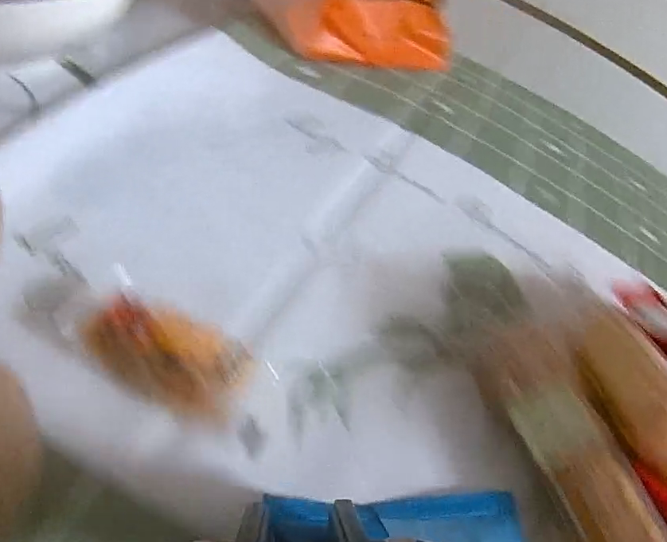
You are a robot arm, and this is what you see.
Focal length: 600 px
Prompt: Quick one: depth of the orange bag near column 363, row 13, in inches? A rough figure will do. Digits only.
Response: 17

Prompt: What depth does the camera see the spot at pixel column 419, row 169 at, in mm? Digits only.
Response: 350

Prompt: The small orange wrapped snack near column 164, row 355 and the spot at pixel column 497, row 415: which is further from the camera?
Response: spot at pixel column 497, row 415

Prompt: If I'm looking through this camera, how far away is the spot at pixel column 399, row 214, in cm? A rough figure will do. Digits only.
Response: 31

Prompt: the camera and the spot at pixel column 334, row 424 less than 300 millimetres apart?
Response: Yes.

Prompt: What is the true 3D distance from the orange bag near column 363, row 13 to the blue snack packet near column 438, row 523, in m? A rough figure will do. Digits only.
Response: 0.38

